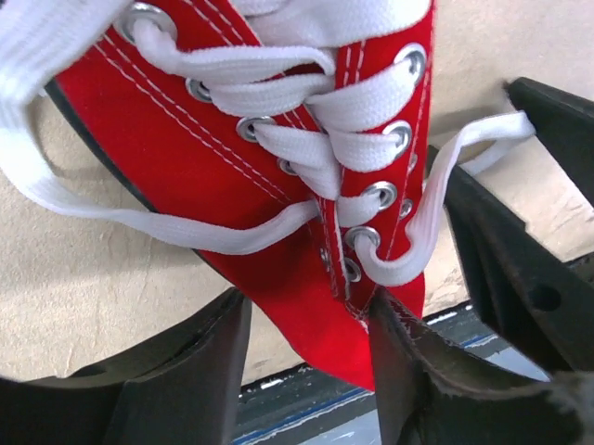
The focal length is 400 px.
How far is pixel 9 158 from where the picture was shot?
0.106 metres

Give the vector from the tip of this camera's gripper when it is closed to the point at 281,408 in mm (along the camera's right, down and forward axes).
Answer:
(-15, 101, 124)

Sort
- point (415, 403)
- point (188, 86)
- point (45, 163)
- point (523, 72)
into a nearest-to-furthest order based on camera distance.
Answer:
point (415, 403)
point (188, 86)
point (45, 163)
point (523, 72)

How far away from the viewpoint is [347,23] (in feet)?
0.249

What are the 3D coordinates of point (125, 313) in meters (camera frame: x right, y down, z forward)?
(-0.067, 0.036, 0.162)

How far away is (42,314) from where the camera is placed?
0.481ft

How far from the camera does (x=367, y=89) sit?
0.079 meters

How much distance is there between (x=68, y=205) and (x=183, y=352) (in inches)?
2.42

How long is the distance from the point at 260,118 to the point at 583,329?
9.6 centimetres

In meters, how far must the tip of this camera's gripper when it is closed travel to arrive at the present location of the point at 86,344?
0.092

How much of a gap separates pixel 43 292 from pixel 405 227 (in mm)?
122

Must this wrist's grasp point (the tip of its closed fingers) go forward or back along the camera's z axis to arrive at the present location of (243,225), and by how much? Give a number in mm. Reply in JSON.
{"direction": "back", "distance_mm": 31}

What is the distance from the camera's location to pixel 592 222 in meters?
0.298

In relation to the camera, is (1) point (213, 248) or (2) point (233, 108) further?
(1) point (213, 248)

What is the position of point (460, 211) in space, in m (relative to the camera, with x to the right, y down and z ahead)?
(0.061, -0.004, 0.144)

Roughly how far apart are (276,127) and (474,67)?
0.101 meters

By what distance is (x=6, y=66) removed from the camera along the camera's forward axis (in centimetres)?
8.4

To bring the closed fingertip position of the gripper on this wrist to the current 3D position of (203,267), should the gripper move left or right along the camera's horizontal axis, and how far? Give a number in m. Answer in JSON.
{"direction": "left", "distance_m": 0.041}

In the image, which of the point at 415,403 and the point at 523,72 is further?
the point at 523,72

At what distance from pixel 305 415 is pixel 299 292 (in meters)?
0.190

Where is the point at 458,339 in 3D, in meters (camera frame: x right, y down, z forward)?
(0.138, 0.100, 0.329)

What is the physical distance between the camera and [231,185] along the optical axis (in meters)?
0.108

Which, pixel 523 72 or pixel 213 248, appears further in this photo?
pixel 523 72

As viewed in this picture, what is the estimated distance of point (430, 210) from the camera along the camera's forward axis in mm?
116

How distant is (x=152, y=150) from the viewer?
9.7 cm

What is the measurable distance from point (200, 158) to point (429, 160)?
0.290 feet

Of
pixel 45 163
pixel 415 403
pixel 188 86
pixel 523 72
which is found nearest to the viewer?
pixel 415 403
